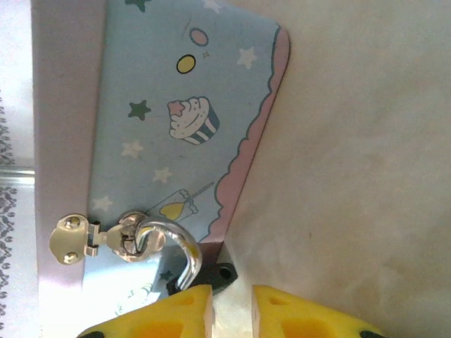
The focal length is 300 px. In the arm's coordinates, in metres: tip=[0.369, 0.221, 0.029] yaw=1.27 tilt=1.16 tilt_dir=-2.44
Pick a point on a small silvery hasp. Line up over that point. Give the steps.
Small silvery hasp: at (74, 239)
Where the gripper would land: (285, 291)
Error right in the picture ≈ -0.034 m
Error up in the picture ≈ 0.018 m
Picture right, in the arm's axes = (cos(yaw), sin(yaw)) = (cos(1.27), sin(1.27)) = (0.296, 0.955)
Picture up, in the arm's axes = (-sin(yaw), cos(yaw)) = (-0.955, 0.296)
Move = error right × picture right + error up × picture up = -0.034 × (0.296, 0.955) + 0.018 × (-0.955, 0.296) = (-0.027, -0.027) m
Goal = tip + move = (0.369, 0.221) + (-0.027, -0.027) = (0.342, 0.194) m
Length of the move = √((-0.027)² + (-0.027)²) = 0.038 m
Already lined up (within 0.02 m)? 0.038 ≥ 0.02, so no
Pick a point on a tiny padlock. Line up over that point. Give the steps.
Tiny padlock: at (189, 256)
Where the gripper would land: (285, 291)
Error right in the picture ≈ -0.019 m
Error up in the picture ≈ 0.011 m
Picture right, in the arm's axes = (cos(yaw), sin(yaw)) = (cos(1.27), sin(1.27)) = (0.296, 0.955)
Picture up, in the arm's axes = (-sin(yaw), cos(yaw)) = (-0.955, 0.296)
Move = error right × picture right + error up × picture up = -0.019 × (0.296, 0.955) + 0.011 × (-0.955, 0.296) = (-0.016, -0.015) m
Goal = tip + move = (0.369, 0.221) + (-0.016, -0.015) = (0.353, 0.206) m
Length of the move = √((-0.016)² + (-0.015)²) = 0.022 m
Already lined up (within 0.02 m)? 0.022 ≥ 0.02, so no
